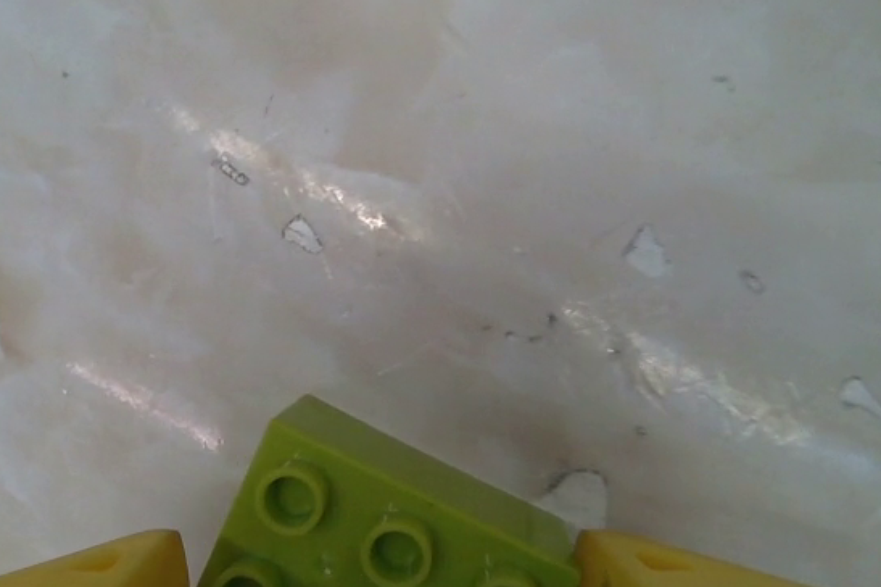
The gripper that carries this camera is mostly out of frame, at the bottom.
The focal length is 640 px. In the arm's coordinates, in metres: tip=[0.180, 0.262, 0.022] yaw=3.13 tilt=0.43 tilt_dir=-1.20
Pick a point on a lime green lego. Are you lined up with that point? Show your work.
Lime green lego: at (387, 570)
Going straight down, the gripper lands at: (379, 562)
Offset right in the image ≈ 0.002 m
Offset up in the image ≈ 0.003 m
Image right, in the arm's axes = (cos(yaw), sin(yaw)) = (cos(3.13), sin(3.13)) = (-1.000, 0.012)
Image up, in the arm's axes = (-sin(yaw), cos(yaw)) = (-0.012, -1.000)
Move = offset right × image right + offset up × image up = 0.002 × (-1.000, 0.012) + 0.003 × (-0.012, -1.000) = (-0.002, -0.003) m
New position = tip + move = (0.180, 0.262) + (-0.002, -0.003) = (0.178, 0.259) m
Distance to move = √((-0.002)² + (-0.003)²) = 0.004 m
Lined up (within 0.02 m)? 0.004 < 0.02, so yes
